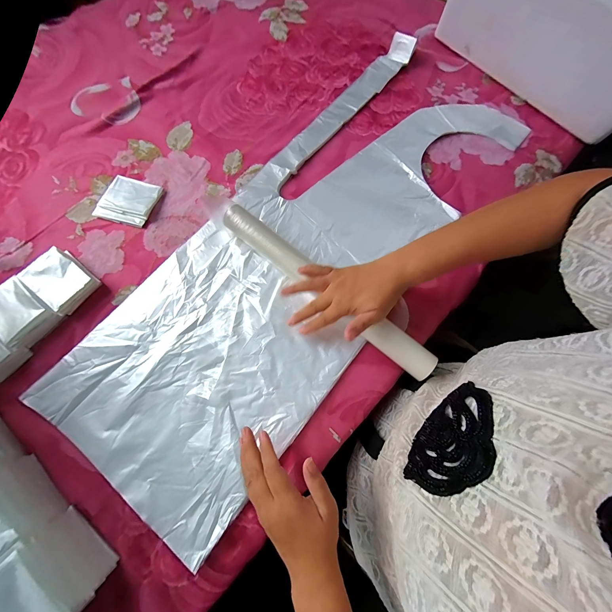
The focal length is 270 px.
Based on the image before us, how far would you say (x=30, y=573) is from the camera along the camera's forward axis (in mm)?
264

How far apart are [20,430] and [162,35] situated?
737 mm

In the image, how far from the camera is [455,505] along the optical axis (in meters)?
0.20

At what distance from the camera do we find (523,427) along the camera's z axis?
194mm

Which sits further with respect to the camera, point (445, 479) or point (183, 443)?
point (183, 443)

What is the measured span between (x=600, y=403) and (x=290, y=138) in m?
0.53

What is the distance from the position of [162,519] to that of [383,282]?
39.1 cm

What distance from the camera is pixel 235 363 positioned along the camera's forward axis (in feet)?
1.24

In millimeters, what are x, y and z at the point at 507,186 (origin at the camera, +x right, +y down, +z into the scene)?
(337, -200, 451)

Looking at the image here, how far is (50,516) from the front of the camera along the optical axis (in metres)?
0.30

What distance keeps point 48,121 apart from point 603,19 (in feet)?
2.88

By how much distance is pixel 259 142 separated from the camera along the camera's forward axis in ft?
1.58

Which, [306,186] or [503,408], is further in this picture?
[306,186]

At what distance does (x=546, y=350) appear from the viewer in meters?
0.24

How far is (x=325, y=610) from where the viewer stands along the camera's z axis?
0.789 ft

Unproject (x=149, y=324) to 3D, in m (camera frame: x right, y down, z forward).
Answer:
(-0.226, 0.027, 0.388)

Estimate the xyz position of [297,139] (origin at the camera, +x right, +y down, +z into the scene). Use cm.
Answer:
(-1.5, -29.3, 47.6)

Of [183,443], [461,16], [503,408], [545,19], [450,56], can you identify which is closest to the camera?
[503,408]

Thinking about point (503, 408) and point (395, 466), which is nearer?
point (503, 408)

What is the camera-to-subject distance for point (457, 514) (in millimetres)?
195

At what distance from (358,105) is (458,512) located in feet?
1.99

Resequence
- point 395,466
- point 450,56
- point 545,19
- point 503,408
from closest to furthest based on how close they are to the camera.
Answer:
point 503,408 → point 395,466 → point 545,19 → point 450,56

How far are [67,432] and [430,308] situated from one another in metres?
0.52
